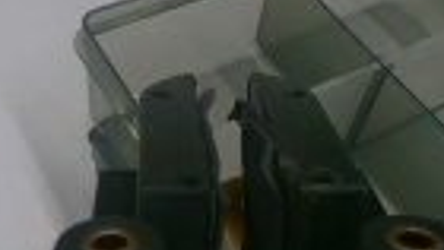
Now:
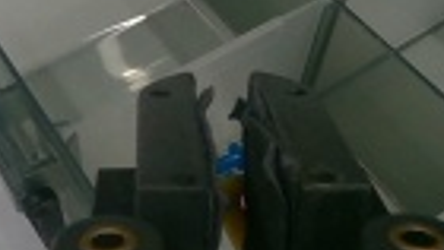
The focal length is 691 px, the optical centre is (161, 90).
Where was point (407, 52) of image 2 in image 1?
[438, 113]
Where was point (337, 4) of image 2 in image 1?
[385, 71]
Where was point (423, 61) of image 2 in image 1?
out of view
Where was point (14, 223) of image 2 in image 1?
hidden
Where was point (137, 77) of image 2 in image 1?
hidden
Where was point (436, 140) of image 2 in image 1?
out of view
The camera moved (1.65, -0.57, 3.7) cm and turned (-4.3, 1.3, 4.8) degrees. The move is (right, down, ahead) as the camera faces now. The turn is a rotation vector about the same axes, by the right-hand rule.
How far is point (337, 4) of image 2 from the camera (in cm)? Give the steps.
Same point in image 1: (385, 71)
Lens distortion: small
With the camera's turn undone = (385, 71) rotated by (4.3, -1.3, -4.8) degrees = (365, 1)
Parallax in x = 365 − 337 = 28 px
Pixels from centre = 365 − 161 = 204 px
Depth = (focal length × move right − pixels from centre × move ahead) ÷ parallax = (691 × 1.65 − 204 × 3.7) ÷ 28 = (1140.15 − 754.8) ÷ 28 = 385.35 ÷ 28 = 13.8 cm
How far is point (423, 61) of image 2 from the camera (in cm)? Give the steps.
Same point in image 1: out of view, so can't triangulate
Estimated depth ≈ 18.4 cm
